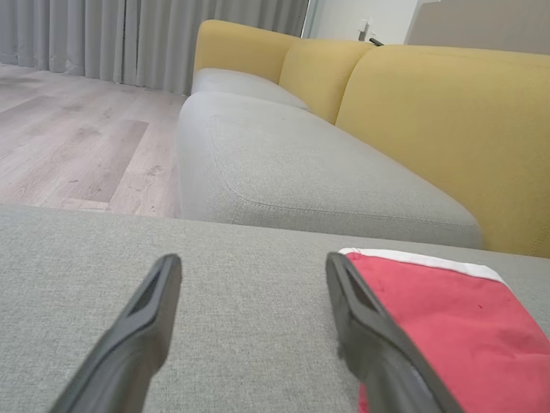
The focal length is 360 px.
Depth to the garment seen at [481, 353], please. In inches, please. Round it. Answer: 9 in
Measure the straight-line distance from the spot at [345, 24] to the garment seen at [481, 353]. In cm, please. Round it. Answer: 271 cm
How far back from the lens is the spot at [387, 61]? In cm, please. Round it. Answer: 138 cm
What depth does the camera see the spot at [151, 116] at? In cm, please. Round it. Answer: 242 cm
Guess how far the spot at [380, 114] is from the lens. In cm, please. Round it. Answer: 133 cm
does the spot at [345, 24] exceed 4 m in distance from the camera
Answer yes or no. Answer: no
